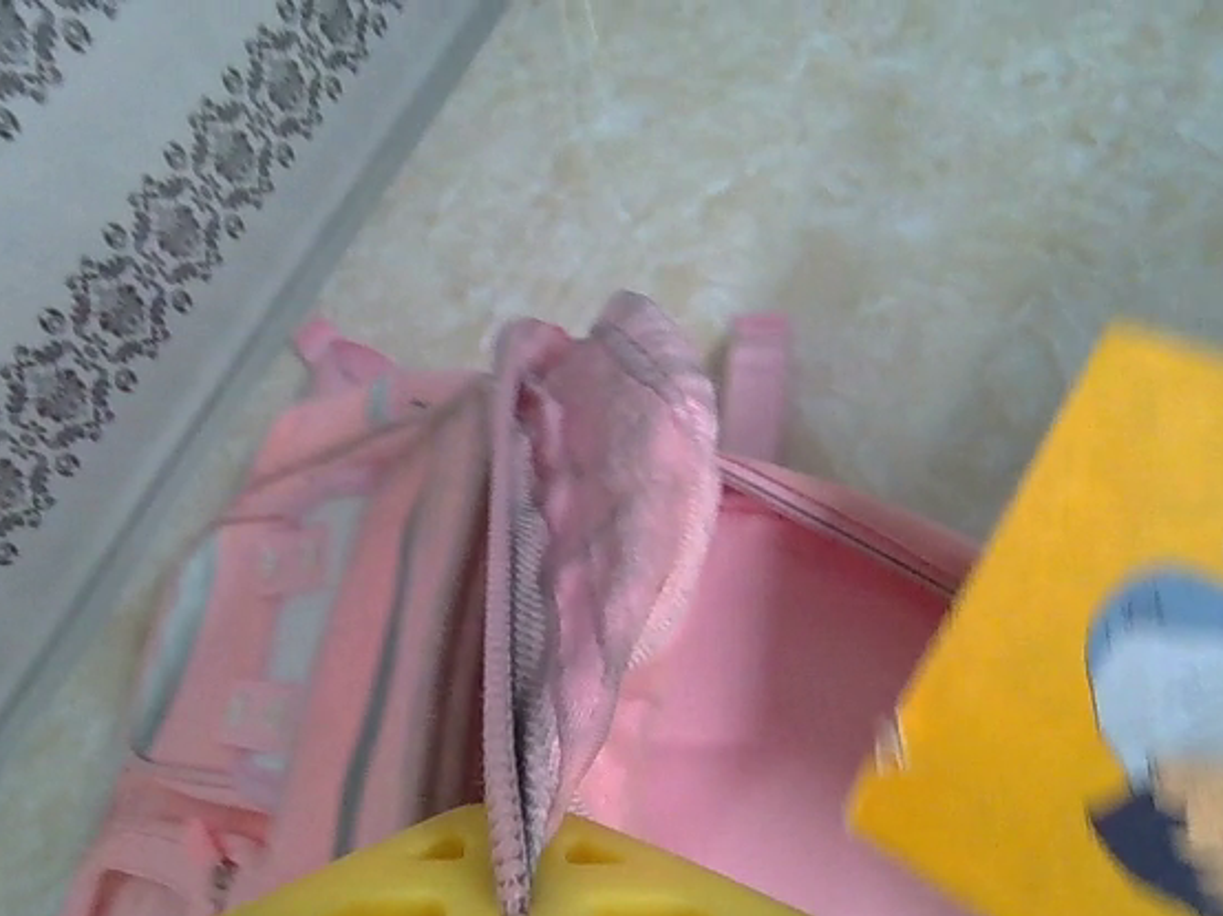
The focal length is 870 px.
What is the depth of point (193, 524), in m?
0.50
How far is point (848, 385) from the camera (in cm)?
41.3
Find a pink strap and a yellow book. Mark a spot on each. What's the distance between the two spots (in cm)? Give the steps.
Pink strap: pixel (756, 363), depth ~ 43.3 cm
Yellow book: pixel (1056, 784), depth ~ 21.0 cm
Gap in the image plane ~ 14.8 cm
Depth gap = 43.3 - 21.0 = 22.3 cm
Straight-line distance = sqrt(gap in the image plane**2 + depth gap**2) = sqrt(14.8**2 + 22.3**2) = 26.8 cm
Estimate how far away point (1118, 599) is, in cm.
20.1
